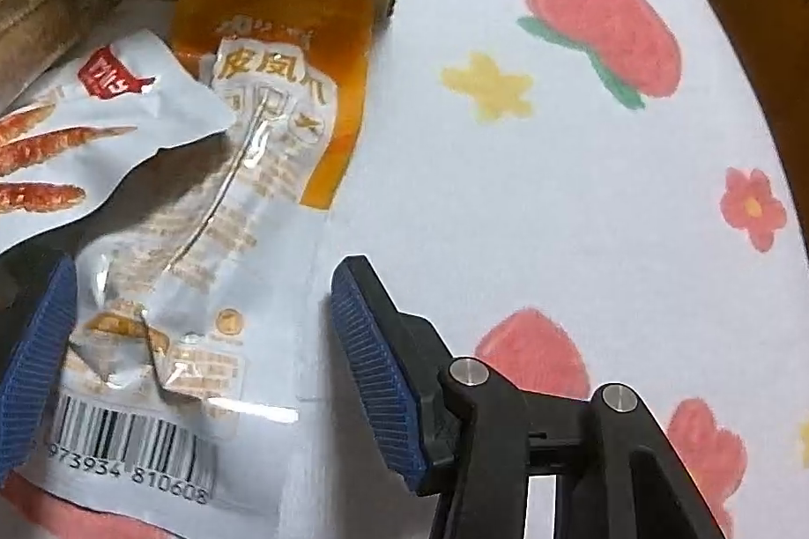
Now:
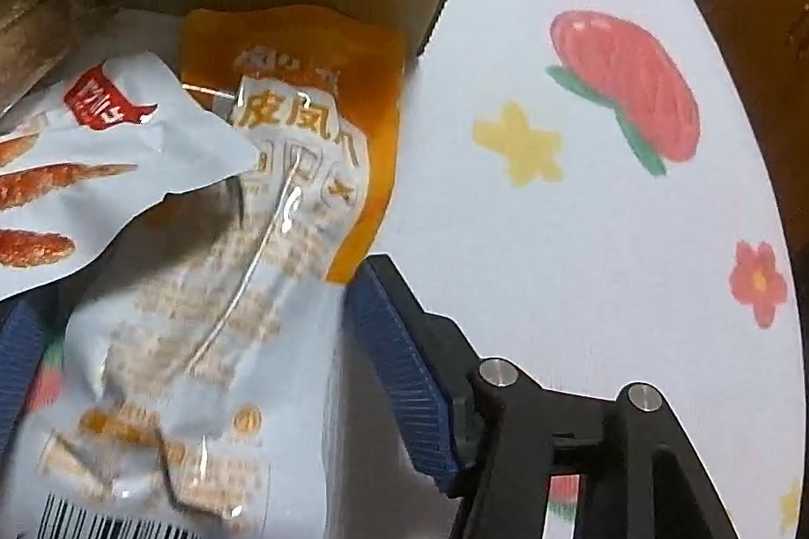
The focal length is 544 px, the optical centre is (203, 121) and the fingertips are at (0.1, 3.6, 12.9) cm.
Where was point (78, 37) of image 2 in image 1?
[86, 25]
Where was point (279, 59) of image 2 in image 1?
[255, 24]
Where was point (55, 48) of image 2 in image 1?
[67, 35]
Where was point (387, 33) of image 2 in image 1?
out of view
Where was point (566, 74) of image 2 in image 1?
[537, 24]
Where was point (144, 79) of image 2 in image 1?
[143, 56]
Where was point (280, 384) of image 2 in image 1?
[259, 292]
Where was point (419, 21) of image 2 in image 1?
out of view
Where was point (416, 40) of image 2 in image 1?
[382, 1]
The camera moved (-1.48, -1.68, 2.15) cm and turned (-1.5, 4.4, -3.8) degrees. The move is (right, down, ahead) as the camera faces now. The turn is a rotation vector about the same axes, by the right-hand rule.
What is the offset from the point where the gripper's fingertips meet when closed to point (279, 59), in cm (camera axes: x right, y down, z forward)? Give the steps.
In image 1: (255, 24)
Lens distortion: small
Corrected for the turn = (255, 24) rotated by (1.5, -4.4, 3.8) degrees = (220, 12)
Shift in x = 220 − 279 = -59 px
Pixels from centre = 220 − 203 = 17 px
Depth = (focal length × move right − pixels from centre × move ahead) / shift = (544 × (-1.48) − 17 × 2.15) / (-59) = (-805.12 − 36.55) / (-59) = -841.67 / (-59) = 14.3 cm
Right of the camera = (x − centre x) × depth / focal length = (279 − 203) × 14.3 / 544 = 2.0 cm
Down from the camera = (y − centre y) × depth / focal length = (59 − 121) × 14.3 / 544 = -1.6 cm
Offset = (right, down, depth) − fingertips = (2.0, -1.6, 14.3) − (0.1, 3.6, 12.9) = (1.9, -5.2, 1.4) cm
Between the fingers? no
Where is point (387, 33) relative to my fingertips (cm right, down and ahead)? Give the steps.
In image 1: out of view, so can't triangulate
Estimated depth ≈ 15.5 cm
Right of the camera ≈ 5.5 cm
Down from the camera ≈ -2.7 cm
Offset = (right, down, depth) − fingertips = (5.5, -2.7, 15.5) − (0.1, 3.6, 12.9) = (5.4, -6.3, 2.6) cm
Between the fingers? no
